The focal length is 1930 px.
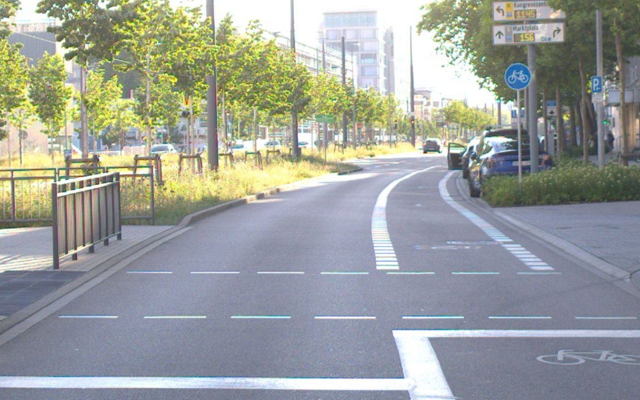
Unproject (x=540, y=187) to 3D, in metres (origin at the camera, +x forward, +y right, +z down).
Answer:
(43.31, 4.94, -0.27)

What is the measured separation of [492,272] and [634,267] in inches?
66.2

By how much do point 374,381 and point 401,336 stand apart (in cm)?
258

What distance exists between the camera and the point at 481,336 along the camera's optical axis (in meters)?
14.4

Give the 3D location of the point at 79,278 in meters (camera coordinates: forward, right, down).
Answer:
(19.60, -2.44, 0.79)

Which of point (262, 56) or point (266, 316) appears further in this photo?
point (262, 56)

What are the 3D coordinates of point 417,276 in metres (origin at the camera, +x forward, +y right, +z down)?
(20.37, 1.03, 0.80)

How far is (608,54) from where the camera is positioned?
53408 millimetres

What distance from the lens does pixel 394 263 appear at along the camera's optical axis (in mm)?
22232

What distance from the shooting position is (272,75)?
75458 mm

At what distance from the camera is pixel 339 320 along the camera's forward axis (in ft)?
51.7

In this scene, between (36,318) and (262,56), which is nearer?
(36,318)

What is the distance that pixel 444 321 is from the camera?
15639 mm

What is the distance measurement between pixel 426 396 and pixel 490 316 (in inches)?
191

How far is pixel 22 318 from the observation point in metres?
15.8

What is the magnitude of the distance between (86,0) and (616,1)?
14.8m

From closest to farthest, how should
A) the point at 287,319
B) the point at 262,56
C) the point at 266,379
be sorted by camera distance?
1. the point at 266,379
2. the point at 287,319
3. the point at 262,56

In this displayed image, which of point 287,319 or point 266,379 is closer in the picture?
point 266,379

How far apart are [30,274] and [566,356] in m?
8.59

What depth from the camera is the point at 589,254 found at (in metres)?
24.0

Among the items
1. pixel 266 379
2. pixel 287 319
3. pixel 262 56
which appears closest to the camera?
pixel 266 379

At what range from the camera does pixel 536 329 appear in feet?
48.8

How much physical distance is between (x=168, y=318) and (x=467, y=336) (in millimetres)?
2708
